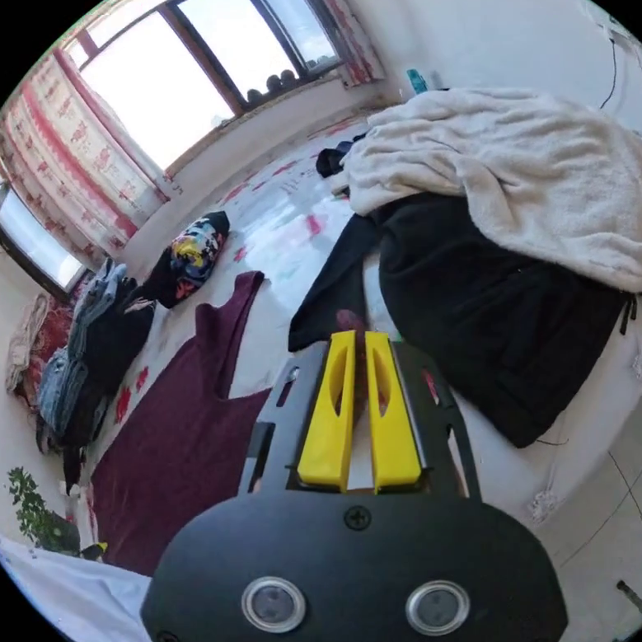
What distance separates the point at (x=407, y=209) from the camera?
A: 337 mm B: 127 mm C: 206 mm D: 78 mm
A
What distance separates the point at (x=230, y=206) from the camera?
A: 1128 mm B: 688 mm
A
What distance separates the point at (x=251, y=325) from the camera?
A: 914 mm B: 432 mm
B
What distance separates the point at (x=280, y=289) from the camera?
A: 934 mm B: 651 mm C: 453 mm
C
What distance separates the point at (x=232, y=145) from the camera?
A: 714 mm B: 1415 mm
B
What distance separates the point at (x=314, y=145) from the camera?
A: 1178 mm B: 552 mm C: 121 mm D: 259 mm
A
